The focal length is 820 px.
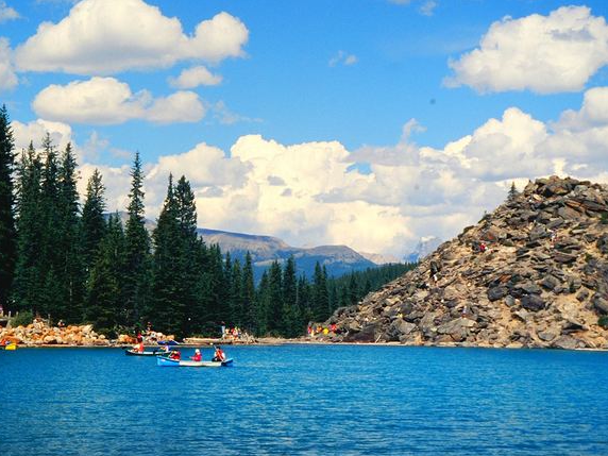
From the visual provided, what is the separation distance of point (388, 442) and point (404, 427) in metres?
6.83

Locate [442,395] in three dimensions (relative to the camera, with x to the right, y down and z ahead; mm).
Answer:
(12937, 15728, 77873)

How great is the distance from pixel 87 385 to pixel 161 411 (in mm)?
19667

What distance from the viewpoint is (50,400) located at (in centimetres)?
6355

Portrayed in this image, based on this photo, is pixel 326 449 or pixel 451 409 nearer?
pixel 326 449

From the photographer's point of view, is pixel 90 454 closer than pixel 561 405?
Yes

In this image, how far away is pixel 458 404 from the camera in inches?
2778

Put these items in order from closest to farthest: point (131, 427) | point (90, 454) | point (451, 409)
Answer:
1. point (90, 454)
2. point (131, 427)
3. point (451, 409)

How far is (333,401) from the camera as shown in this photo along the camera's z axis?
2781 inches

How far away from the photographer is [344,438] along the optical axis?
162 feet

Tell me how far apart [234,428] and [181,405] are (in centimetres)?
1301

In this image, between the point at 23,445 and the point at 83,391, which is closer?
the point at 23,445

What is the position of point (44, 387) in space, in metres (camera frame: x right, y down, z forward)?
(-23.33, 14.34, 72.74)

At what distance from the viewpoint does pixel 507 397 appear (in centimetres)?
7752

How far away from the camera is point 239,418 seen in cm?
5723

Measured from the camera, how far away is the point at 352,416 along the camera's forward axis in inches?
2382

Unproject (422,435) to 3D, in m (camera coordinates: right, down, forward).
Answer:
(7.35, 12.91, 51.71)

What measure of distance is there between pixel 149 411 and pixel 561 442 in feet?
92.2

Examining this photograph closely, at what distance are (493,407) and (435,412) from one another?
711cm

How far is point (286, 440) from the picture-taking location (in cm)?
4785

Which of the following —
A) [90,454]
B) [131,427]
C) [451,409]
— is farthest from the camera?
[451,409]

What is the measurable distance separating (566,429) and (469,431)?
686 centimetres

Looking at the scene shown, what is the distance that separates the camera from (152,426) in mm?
51806
